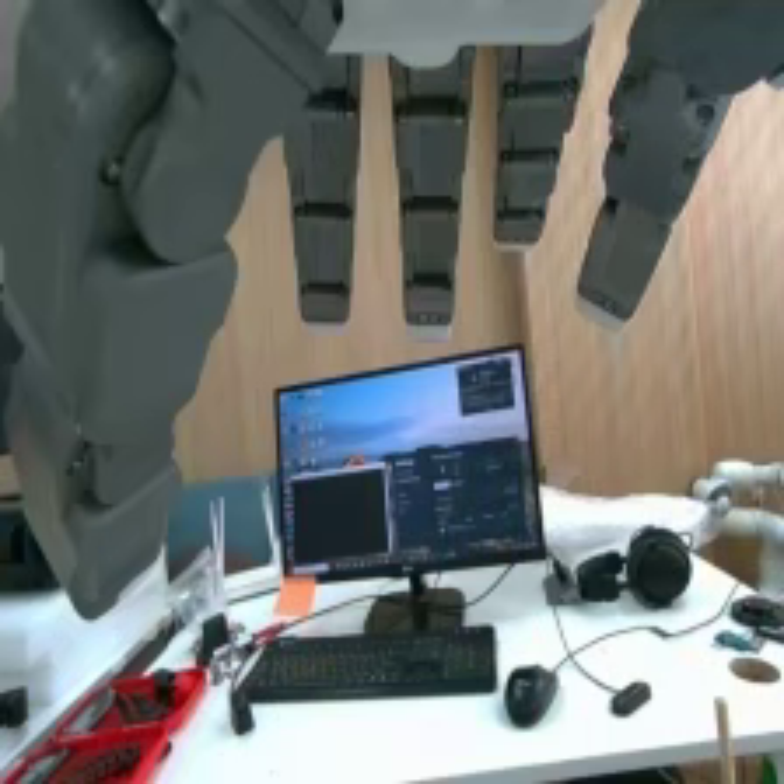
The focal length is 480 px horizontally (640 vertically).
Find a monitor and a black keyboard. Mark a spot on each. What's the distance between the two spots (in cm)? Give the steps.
Monitor: at (432, 467), depth ≈ 98.0 cm
Black keyboard: at (460, 659), depth ≈ 79.8 cm
Gap in the image plane ≈ 22.4 cm
Depth gap = 98.0 - 79.8 = 18.2 cm
Total distance = √(gap in the image plane² + depth gap²) = √(22.4² + 18.2²) = 28.9 cm
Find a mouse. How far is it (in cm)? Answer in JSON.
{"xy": [533, 691], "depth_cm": 66.3}
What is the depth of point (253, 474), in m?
2.682
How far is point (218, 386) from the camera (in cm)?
270.9
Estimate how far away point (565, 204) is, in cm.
245.1
